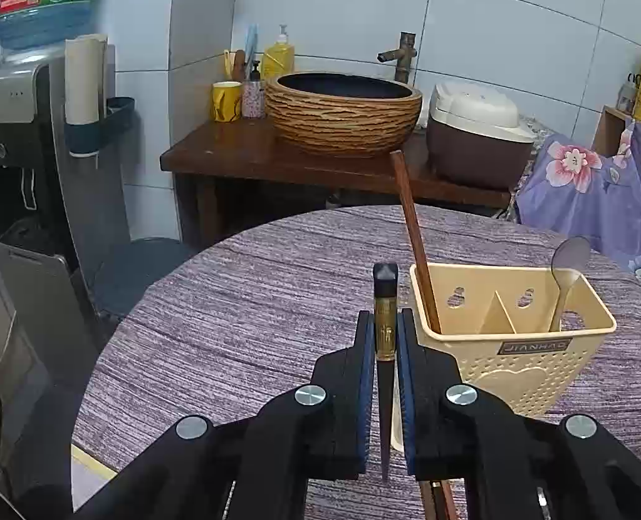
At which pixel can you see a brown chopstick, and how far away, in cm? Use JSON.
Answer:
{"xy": [416, 234], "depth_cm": 23.7}

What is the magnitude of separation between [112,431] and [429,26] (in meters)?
1.181

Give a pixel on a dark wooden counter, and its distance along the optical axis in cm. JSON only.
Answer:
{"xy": [235, 153], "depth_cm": 81.1}

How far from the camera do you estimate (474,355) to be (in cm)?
21.0

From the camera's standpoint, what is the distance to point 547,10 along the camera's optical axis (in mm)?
845

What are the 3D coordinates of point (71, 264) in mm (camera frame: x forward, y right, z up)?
(757, -581, -25)

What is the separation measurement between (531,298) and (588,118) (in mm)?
1172

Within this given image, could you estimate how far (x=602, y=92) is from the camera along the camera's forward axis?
95.5 cm

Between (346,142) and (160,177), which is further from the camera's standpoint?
(160,177)

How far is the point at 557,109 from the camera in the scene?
1025mm

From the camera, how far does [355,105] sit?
718mm

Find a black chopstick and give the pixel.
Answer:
(386, 304)

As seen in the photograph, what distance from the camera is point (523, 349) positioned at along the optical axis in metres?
0.207

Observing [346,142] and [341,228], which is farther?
[346,142]

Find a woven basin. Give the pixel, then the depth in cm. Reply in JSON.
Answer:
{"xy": [344, 111], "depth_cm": 72.4}

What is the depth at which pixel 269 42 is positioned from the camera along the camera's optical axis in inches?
40.71

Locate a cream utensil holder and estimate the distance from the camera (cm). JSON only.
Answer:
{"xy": [510, 355], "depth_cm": 21.0}

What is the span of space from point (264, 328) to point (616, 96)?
1.354 m

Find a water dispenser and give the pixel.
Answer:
[21, 153]

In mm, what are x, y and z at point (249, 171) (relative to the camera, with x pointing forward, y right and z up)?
(792, -153, 183)

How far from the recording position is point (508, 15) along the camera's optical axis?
2.897ft

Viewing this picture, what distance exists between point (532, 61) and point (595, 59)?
24.7 cm
